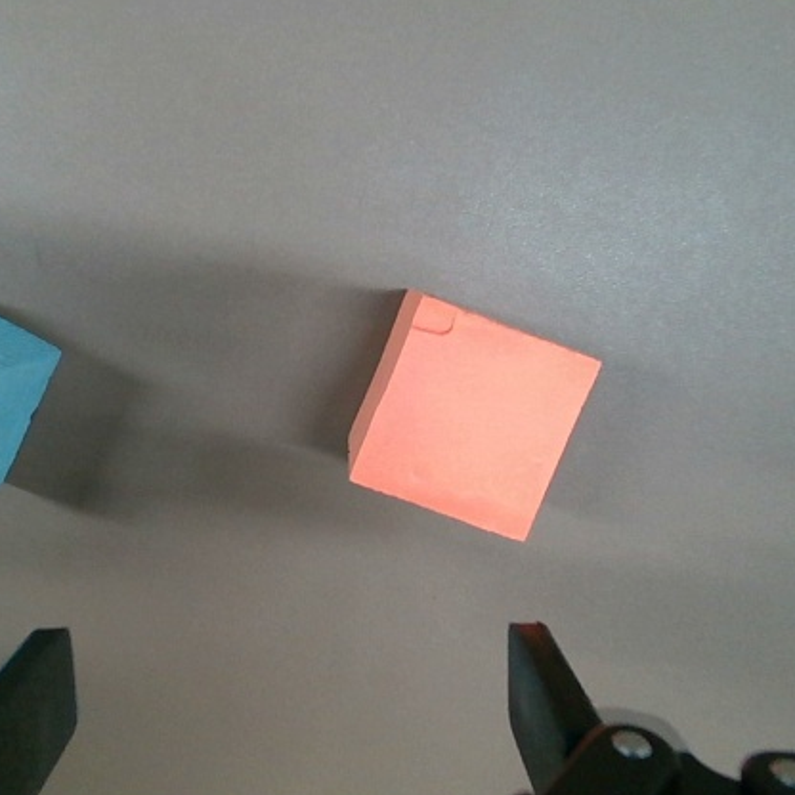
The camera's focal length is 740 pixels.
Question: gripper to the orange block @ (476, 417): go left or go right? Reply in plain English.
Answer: Relative to the end effector, the orange block @ (476, 417) falls on the right.

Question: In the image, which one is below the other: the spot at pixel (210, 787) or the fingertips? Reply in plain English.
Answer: In the image, the spot at pixel (210, 787) is below the fingertips.

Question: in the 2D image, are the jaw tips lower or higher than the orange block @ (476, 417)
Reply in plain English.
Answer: In the 2D image, the jaw tips appear lower than the orange block @ (476, 417).

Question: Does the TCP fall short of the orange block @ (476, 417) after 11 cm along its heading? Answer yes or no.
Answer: No.

